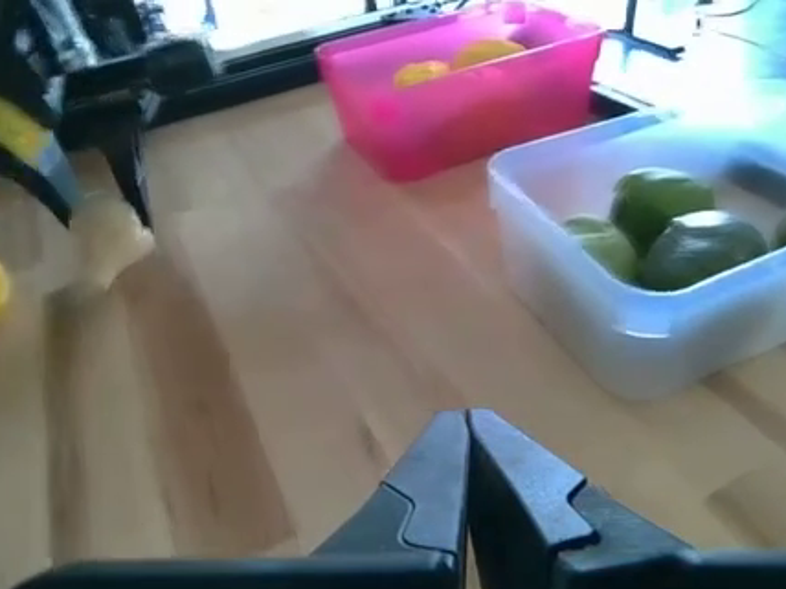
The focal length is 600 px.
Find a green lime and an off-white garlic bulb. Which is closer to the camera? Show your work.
Green lime: pixel (709, 241), depth ≈ 25.1 cm
Off-white garlic bulb: pixel (109, 235), depth ≈ 35.1 cm
Comparison: 25.1 < 35.1
Closer: green lime
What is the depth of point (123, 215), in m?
0.35
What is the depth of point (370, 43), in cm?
45.5
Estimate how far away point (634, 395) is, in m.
0.25
